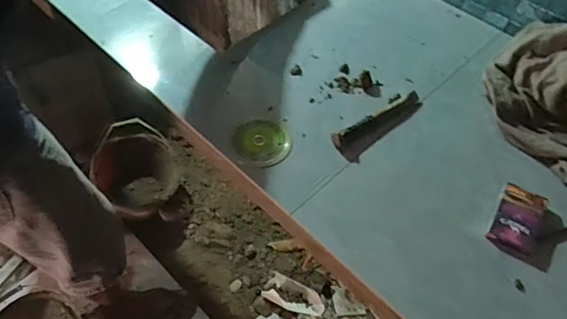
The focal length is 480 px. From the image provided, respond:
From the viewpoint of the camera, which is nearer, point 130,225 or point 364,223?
point 364,223

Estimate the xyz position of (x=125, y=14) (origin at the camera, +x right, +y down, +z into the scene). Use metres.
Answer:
(-0.335, -0.308, 1.004)

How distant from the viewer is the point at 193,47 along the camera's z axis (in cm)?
92.9

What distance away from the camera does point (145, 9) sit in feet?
3.301

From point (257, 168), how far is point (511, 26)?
1.931 feet

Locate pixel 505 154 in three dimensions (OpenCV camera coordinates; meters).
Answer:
(0.354, -0.008, 0.790)

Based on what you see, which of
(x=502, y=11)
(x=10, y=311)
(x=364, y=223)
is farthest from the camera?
(x=10, y=311)

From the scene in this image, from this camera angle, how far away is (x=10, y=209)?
800 millimetres

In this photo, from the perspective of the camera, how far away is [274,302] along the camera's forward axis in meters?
1.466

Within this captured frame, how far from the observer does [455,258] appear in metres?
0.683

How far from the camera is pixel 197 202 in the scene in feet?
5.418

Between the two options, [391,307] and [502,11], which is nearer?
[391,307]

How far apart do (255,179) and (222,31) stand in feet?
4.229

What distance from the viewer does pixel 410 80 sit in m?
0.875

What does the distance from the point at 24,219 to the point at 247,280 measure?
826 mm

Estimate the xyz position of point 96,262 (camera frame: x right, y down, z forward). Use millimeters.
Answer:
(-393, 215, 1008)

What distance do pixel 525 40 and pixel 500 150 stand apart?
21.5 cm

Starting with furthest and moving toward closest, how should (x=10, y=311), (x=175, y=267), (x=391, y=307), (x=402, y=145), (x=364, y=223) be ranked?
(x=175, y=267)
(x=10, y=311)
(x=402, y=145)
(x=364, y=223)
(x=391, y=307)

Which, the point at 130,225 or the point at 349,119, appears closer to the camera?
the point at 349,119

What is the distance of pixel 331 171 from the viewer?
29.89 inches

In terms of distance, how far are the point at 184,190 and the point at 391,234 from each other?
3.523ft

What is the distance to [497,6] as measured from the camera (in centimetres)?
95.4

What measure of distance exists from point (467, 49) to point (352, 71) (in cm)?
24.6
